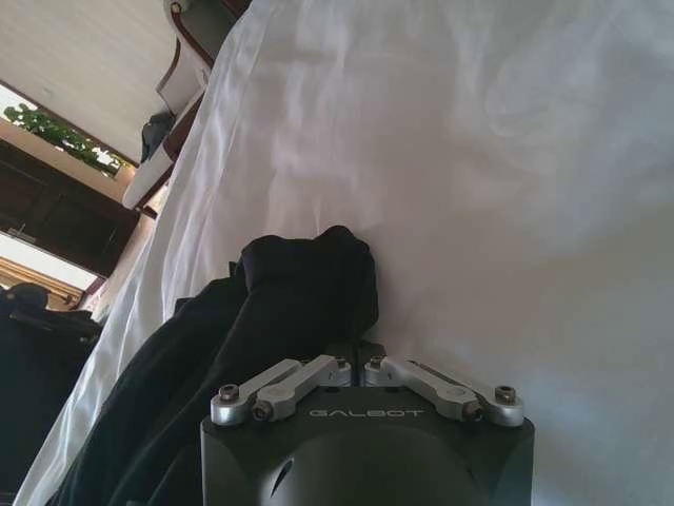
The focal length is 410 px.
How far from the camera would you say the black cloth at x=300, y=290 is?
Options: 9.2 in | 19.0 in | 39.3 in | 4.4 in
9.2 in
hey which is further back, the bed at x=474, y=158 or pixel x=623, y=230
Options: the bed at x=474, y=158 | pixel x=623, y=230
the bed at x=474, y=158
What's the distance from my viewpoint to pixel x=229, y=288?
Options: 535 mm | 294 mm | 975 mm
294 mm
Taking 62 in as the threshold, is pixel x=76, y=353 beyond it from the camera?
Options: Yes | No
Yes
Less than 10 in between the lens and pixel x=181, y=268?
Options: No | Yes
No
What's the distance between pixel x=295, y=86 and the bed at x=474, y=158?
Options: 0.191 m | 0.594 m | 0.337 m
0.337 m
